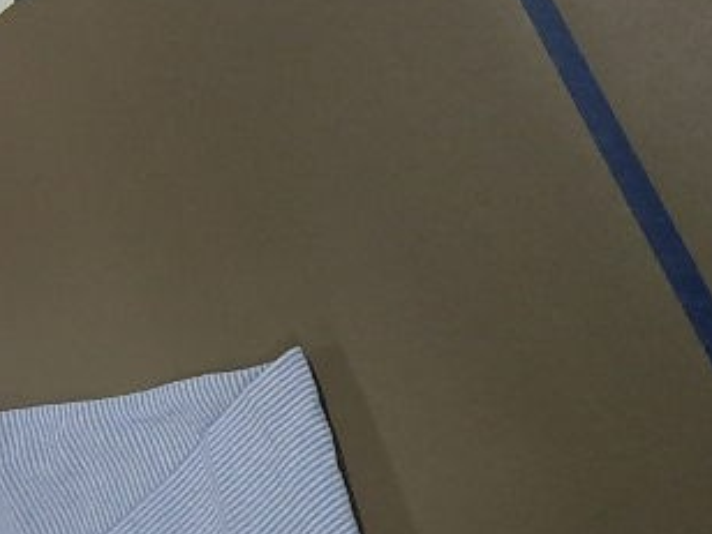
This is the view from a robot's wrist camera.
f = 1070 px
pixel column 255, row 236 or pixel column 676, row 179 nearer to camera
pixel column 676, row 179
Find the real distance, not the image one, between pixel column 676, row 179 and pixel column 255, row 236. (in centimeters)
roughly 15.7 centimetres
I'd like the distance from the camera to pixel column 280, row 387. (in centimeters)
roughly 38.7 centimetres
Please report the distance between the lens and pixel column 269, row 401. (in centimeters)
roughly 38.8 centimetres
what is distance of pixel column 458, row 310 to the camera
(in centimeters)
roughly 37.1 centimetres
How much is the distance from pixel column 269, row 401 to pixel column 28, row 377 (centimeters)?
roughly 11.6 centimetres
